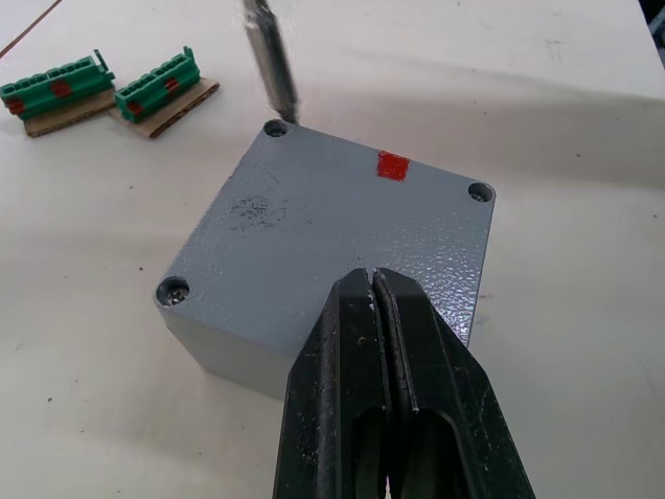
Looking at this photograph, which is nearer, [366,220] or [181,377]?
[366,220]

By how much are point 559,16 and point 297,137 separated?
28.1 cm

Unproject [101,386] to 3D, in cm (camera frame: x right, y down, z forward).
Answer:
(-8.1, 4.8, 14.3)

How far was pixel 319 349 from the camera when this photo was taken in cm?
6.9

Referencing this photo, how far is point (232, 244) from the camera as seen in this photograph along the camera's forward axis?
0.110m

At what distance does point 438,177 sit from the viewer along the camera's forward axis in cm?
12.8

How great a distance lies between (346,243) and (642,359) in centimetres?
14.0

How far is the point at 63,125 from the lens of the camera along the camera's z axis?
7.91 inches

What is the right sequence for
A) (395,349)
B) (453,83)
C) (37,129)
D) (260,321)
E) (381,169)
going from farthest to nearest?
1. (453,83)
2. (37,129)
3. (381,169)
4. (260,321)
5. (395,349)

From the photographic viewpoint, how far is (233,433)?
0.138 m

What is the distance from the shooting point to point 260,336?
0.097m

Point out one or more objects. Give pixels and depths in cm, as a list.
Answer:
- lid (331, 224): 11.5 cm

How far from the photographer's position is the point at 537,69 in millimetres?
263

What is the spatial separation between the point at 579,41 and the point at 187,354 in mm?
322

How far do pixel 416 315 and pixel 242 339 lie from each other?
4.5 centimetres

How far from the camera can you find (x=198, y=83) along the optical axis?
0.222 meters

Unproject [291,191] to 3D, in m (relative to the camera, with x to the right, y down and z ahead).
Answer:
(-0.012, -0.017, 0.120)

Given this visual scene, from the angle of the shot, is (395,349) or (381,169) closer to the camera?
(395,349)
